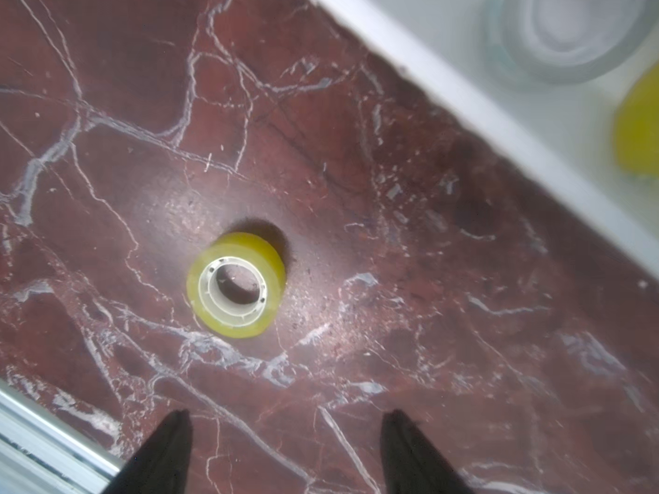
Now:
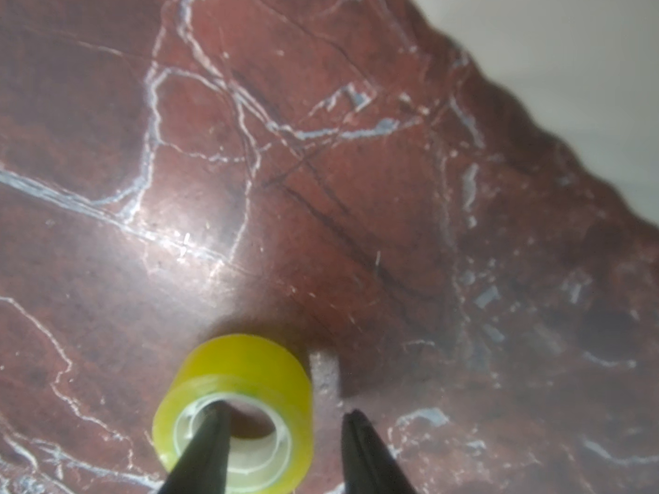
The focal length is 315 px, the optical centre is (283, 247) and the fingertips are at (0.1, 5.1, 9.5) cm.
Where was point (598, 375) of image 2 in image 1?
[471, 246]
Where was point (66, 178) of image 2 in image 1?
[141, 120]
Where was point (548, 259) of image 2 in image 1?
[429, 165]
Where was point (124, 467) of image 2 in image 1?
[168, 321]
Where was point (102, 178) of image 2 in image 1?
[162, 119]
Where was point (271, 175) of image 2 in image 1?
[259, 115]
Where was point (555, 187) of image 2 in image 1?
[427, 117]
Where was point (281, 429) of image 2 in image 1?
[262, 285]
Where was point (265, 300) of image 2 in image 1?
[257, 197]
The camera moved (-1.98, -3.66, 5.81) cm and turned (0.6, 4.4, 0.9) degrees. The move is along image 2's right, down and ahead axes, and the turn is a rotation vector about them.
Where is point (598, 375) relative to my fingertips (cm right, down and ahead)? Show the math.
Match in image 1: (471, 246)
Lens distortion: small
Corrected for the turn = (471, 246) rotated by (-0.6, -4.4, -0.9) degrees = (440, 247)
Disparity in x = 440 - 598 = -158 px
Pixels from centre = 440 - 283 = 157 px
Depth = (focal length × move right - pixels from centre × move ahead) / disparity = (315 × (-1.98) - 157 × 5.81) / (-158) = (-623.7 - 912.17) / (-158) = -1535.87 / (-158) = 9.7 cm
Right of the camera ≈ 9.7 cm
Down from the camera ≈ 3.7 cm
Offset = (right, down, depth) - fingertips = (9.7, 3.7, 9.7) - (0.1, 5.1, 9.5) = (9.6, -1.4, 0.2) cm
Between the fingers? no
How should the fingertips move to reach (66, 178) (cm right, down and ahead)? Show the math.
Match in image 1: (141, 120)
Lens distortion: small, but non-square pixels can throw off triangulation
Depth ≈ 9.0 cm
Right of the camera ≈ -6.2 cm
Down from the camera ≈ -1.8 cm
Offset = (right, down, depth) - fingertips = (-6.2, -1.8, 9.0) - (0.1, 5.1, 9.5) = (-6.3, -6.9, -0.5) cm
Between the fingers? no
